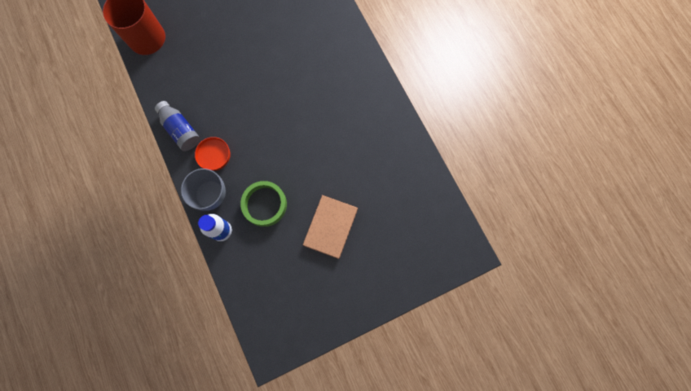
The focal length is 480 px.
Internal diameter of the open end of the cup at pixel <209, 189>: 3.2 in
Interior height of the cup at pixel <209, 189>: 2.1 in
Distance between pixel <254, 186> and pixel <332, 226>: 7.2 in
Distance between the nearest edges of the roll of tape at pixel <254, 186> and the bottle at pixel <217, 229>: 1.5 in
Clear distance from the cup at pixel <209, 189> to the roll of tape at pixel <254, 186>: 1.3 in
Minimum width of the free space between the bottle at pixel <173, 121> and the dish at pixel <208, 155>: 0.3 in
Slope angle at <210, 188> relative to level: 0°
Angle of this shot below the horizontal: 77°
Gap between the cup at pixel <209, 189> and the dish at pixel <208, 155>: 0.7 in
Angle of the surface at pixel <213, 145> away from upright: 90°
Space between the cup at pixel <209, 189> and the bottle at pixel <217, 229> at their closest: 0.7 in
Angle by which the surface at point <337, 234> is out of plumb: 90°
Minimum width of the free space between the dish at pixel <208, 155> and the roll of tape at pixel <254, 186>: 3.1 in
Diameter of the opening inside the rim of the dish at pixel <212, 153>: 2.9 in
